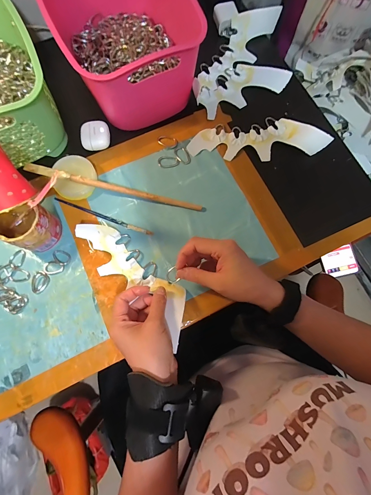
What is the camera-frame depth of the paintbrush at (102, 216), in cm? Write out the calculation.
Edges: (55, 200), (152, 235)
Actual size across the view ≈ 16.4 cm
Size in the image = √((152 − 55)² + (235 − 200)²) = 103 px
Focal length ≈ 250 px
Distance = focal length × actual size ÷ size in the image = 250 × 16.4 ÷ 103 = 39.8 cm
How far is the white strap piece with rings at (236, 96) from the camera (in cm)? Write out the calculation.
Edges: (197, 104), (284, 69)
Actual size across the view ≈ 17.1 cm
Size in the image = √((284 − 197)² + (104 − 69)²) = 94 px
Distance = focal length × actual size ÷ size in the image = 250 × 17.1 ÷ 94 = 45.5 cm
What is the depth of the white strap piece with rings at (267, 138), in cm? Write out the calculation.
Edges: (188, 153), (329, 134)
Actual size across the view ≈ 24.3 cm
Size in the image = √((329 − 188)² + (153 − 134)²) = 142 px
Distance = focal length × actual size ÷ size in the image = 250 × 24.3 ÷ 142 = 42.8 cm
